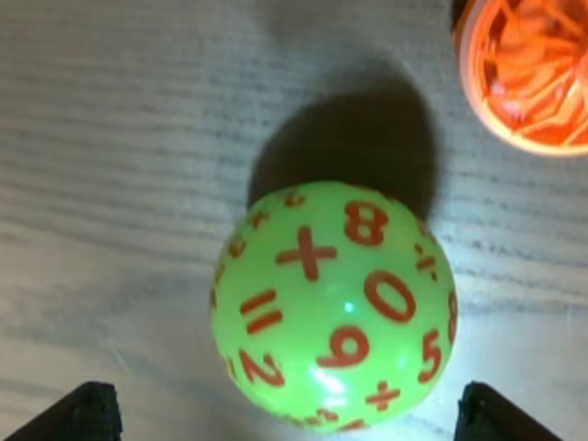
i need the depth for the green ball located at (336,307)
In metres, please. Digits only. 0.128
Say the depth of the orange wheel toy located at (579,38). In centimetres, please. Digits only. 12.8
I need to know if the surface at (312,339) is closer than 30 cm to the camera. Yes.
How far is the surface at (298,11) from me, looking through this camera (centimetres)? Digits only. 15.6
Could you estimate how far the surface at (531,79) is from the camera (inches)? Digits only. 5.3
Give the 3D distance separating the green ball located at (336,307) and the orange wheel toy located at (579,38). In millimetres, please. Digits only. 79
